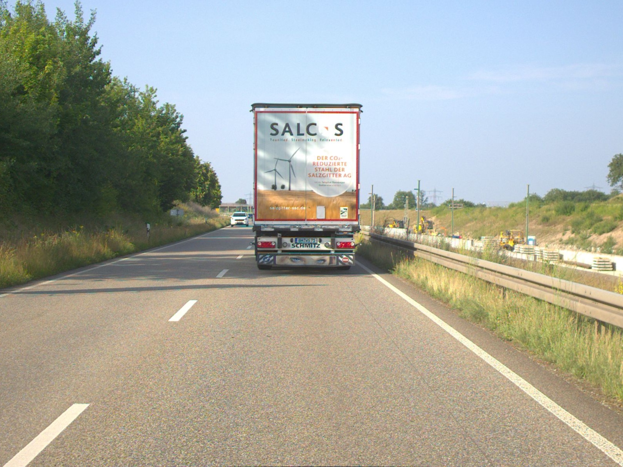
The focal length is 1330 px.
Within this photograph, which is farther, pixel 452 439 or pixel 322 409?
pixel 322 409

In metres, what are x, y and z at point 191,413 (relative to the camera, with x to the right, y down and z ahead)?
(-0.91, 1.36, 10.19)

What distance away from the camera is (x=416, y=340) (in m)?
15.8

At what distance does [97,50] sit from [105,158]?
6.84 metres

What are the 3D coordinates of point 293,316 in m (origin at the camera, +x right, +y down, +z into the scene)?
(-0.26, 1.19, 19.33)

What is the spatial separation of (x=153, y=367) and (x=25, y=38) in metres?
42.6

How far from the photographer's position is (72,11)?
58703 mm

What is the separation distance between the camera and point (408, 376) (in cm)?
1246

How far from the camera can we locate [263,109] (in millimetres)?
30451

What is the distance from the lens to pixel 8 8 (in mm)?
57209

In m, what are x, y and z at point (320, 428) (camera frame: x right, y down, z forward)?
(0.06, 1.37, 9.44)

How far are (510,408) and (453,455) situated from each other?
7.26ft

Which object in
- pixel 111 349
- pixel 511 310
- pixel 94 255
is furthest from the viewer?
pixel 94 255

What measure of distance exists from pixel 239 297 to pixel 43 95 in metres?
31.2

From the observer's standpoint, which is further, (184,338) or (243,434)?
(184,338)

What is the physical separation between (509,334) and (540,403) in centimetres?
593

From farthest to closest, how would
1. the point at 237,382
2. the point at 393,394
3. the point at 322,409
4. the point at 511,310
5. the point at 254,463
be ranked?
the point at 511,310, the point at 237,382, the point at 393,394, the point at 322,409, the point at 254,463

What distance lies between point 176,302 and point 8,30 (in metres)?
36.8

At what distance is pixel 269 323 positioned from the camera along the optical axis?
59.3 feet

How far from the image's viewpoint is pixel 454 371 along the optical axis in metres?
12.9

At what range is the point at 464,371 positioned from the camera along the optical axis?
12874 mm

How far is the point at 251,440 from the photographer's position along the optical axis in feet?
29.5

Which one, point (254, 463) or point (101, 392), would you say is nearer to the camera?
point (254, 463)
